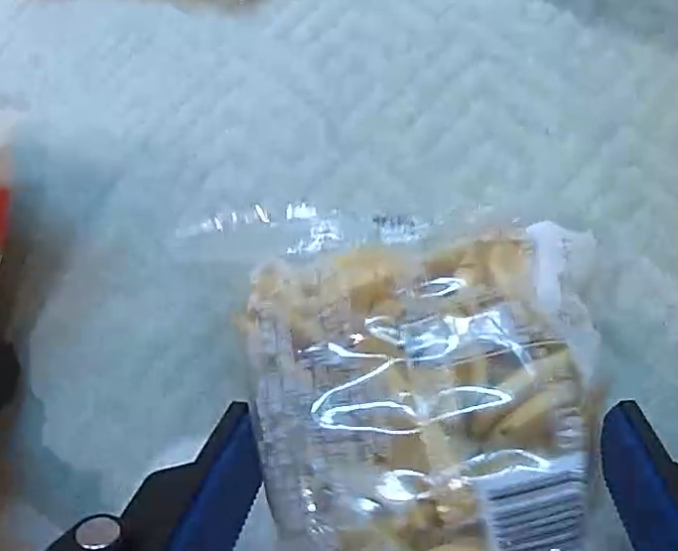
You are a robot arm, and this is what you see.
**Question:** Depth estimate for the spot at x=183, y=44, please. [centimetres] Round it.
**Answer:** Maybe 17 cm.

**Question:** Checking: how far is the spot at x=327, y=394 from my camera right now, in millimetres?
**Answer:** It's roughly 112 mm from the lens.

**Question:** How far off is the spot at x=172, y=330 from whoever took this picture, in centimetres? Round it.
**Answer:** Roughly 15 cm from the viewpoint.

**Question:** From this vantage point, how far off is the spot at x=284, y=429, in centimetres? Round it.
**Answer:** Looks like 11 cm.

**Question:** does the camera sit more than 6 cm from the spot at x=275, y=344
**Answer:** Yes.

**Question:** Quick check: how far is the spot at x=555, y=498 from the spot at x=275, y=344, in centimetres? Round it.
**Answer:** That's roughly 6 cm.

